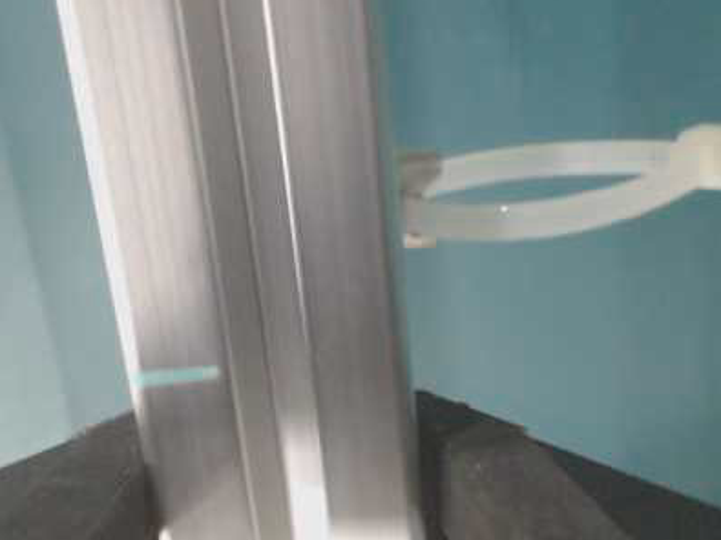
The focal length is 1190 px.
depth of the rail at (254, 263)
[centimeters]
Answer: 12.1 cm
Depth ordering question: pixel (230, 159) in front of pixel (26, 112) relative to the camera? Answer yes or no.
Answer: yes
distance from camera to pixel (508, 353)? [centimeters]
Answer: 51.4 cm
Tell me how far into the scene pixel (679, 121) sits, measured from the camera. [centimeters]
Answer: 48.2 cm
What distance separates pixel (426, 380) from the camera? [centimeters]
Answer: 51.8 cm
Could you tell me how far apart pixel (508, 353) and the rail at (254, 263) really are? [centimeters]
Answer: 40.2 cm
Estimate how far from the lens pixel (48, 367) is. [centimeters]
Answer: 51.2 cm
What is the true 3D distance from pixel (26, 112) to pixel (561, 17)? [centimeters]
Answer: 21.3 cm
